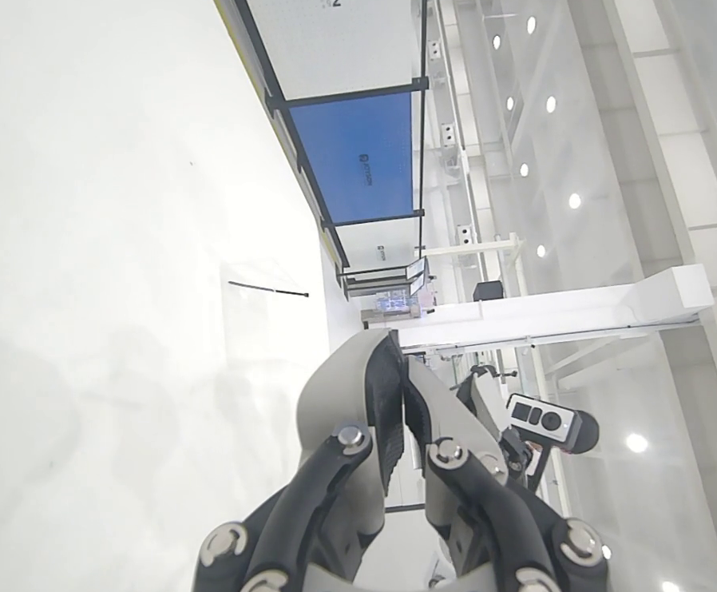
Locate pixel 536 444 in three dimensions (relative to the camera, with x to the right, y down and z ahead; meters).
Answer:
(0.164, 0.137, 0.294)

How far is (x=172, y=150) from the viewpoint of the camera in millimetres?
284

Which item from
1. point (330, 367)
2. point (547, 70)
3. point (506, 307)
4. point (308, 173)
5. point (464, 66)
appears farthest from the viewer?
point (464, 66)

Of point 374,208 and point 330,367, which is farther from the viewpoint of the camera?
point 374,208

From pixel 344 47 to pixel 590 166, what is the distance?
131.47 inches

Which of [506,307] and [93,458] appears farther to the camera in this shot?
[506,307]

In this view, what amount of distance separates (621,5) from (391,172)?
11.670ft

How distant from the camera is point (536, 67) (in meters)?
4.668

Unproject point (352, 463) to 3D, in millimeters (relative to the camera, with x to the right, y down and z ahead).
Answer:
(-1, 41, 81)

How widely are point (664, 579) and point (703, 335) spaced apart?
2359 millimetres

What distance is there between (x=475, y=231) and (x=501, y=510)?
17.063ft

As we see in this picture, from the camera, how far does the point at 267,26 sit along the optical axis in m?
1.808

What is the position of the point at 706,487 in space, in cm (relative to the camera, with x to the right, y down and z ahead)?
(296.1, 162.6, 253.5)

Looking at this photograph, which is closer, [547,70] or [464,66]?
[547,70]

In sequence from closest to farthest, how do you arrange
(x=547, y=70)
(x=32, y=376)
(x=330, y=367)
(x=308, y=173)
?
1. (x=330, y=367)
2. (x=32, y=376)
3. (x=308, y=173)
4. (x=547, y=70)

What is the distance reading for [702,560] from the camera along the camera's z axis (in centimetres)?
248.1

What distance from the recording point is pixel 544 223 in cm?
455.7

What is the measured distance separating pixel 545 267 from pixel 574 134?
1.519m

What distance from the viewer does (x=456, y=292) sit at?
184.26 inches

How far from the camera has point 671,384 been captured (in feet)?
9.497

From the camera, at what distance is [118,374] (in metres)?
0.196

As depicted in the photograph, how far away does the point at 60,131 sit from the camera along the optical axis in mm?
190

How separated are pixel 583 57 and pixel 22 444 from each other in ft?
17.768
